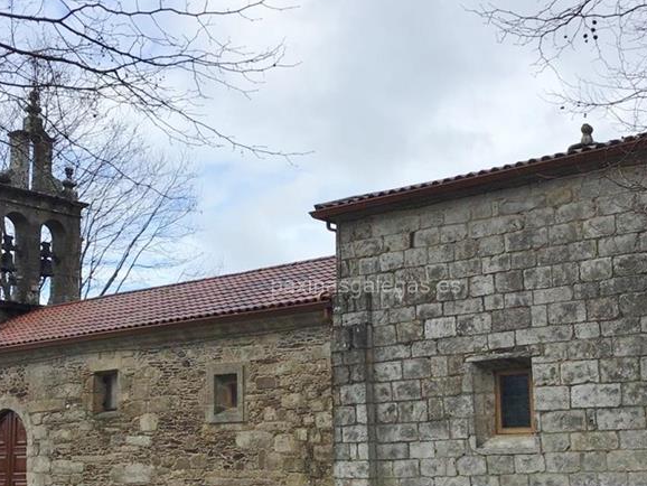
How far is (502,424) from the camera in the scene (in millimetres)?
11223

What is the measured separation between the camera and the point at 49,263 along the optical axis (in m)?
21.2

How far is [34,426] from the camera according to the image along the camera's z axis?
53.1 feet

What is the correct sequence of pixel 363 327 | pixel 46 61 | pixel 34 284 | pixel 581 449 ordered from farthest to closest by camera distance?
1. pixel 34 284
2. pixel 363 327
3. pixel 581 449
4. pixel 46 61

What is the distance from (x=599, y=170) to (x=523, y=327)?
191 cm

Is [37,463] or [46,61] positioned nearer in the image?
[46,61]

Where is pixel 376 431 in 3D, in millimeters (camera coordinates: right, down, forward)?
(652, 2312, 12033)

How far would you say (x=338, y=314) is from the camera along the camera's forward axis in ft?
41.1

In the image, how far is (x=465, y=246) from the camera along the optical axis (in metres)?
11.6

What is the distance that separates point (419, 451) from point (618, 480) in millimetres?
2503

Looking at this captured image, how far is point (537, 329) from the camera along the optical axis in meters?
10.8

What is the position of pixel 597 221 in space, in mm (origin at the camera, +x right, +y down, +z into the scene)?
(2943, -235, 10552)

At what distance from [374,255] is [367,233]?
315mm

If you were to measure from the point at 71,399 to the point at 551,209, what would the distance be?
8555mm

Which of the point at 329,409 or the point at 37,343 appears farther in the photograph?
the point at 37,343

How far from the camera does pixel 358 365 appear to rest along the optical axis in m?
12.2

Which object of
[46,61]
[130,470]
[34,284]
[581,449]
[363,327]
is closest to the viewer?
[46,61]

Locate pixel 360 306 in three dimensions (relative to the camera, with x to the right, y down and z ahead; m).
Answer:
(0.47, 0.79, 12.36)

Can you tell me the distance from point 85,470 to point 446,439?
254 inches

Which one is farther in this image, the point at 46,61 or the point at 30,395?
the point at 30,395

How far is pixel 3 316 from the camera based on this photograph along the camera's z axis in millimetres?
19839

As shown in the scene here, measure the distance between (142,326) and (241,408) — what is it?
2163 mm

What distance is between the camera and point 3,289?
20.2 m
